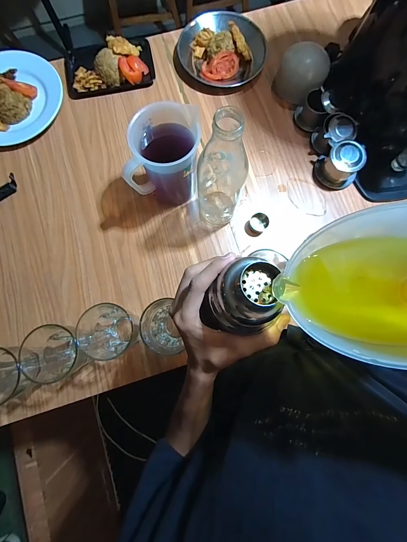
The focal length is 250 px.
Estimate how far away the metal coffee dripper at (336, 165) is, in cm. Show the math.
Edge pixels: (318, 185), (362, 146)
Actual size ≈ 13.0 cm
Apparent size = √((362 - 318)² + (185 - 146)²) = 59 px
Distance = focal length × actual size / apparent size = 250 × 13.0 / 59 = 55.1 cm
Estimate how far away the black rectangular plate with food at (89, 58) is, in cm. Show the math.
Edge pixels: (65, 76), (153, 61)
Actual size ≈ 21.7 cm
Apparent size = √((153 - 65)² + (76 - 61)²) = 89 px
Distance = focal length × actual size / apparent size = 250 × 21.7 / 89 = 61.0 cm
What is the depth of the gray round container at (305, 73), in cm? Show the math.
Edge pixels: (318, 43), (283, 101)
Actual size ≈ 15.9 cm
Apparent size = √((318 - 283)² + (101 - 43)²) = 68 px
Distance = focal length × actual size / apparent size = 250 × 15.9 / 68 = 58.5 cm
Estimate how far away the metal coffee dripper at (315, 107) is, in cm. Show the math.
Edge pixels: (296, 125), (330, 94)
Actual size ≈ 10.9 cm
Apparent size = √((330 - 296)² + (125 - 94)²) = 46 px
Distance = focal length × actual size / apparent size = 250 × 10.9 / 46 = 59.2 cm
